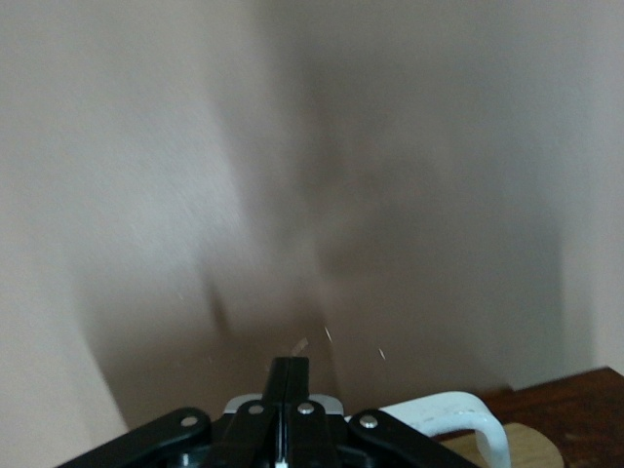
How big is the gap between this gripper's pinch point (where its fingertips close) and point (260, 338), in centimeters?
12.1

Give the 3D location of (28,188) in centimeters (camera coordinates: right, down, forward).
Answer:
(-18.1, -3.1, 23.6)

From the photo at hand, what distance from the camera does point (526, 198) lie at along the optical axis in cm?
27.3

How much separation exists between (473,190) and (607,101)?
0.110 m

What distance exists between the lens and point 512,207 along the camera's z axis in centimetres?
27.3

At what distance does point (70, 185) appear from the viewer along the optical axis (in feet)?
0.782

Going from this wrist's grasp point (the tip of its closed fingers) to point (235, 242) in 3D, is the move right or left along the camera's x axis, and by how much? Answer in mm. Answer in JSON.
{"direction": "left", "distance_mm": 44}

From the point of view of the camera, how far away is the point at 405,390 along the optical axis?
1.004ft

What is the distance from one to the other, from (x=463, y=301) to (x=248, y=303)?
6.44 inches

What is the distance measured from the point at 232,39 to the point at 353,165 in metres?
0.107

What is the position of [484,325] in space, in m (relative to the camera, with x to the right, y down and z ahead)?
(0.134, 0.069, 0.298)

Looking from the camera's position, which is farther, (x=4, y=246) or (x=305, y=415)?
(x=4, y=246)

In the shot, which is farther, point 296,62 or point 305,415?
point 296,62

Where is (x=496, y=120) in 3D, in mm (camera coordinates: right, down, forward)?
(124, -80, 255)

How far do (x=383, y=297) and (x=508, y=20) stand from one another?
0.202 meters

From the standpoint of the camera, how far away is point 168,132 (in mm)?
236

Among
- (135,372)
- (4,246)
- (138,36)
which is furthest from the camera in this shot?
(135,372)

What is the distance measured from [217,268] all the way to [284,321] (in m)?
0.062

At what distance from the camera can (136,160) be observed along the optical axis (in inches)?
9.39

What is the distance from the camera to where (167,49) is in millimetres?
223

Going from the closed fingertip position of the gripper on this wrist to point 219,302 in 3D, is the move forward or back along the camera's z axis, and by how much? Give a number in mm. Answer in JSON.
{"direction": "forward", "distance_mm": 106}

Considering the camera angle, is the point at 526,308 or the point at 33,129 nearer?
the point at 33,129

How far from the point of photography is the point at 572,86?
0.255 m

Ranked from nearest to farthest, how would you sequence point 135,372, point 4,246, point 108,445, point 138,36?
point 108,445 → point 138,36 → point 4,246 → point 135,372

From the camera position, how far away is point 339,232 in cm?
26.5

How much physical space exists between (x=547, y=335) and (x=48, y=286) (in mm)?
378

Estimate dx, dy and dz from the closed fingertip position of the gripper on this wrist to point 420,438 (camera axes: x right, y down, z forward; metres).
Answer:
(0.039, -0.008, -0.062)
